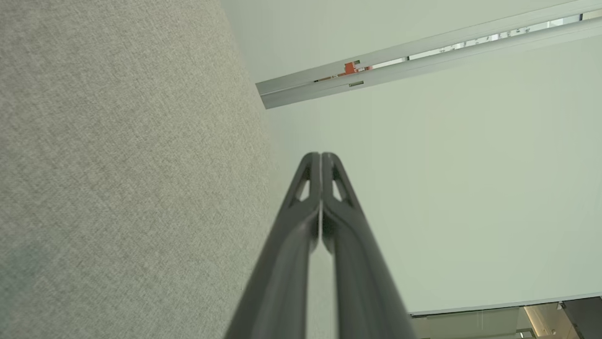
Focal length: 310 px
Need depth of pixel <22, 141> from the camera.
13.3cm
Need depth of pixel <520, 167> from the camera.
76.4cm
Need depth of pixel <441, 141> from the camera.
75.1cm
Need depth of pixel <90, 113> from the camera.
16.5cm
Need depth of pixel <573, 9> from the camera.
53.2cm
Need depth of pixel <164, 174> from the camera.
21.1cm
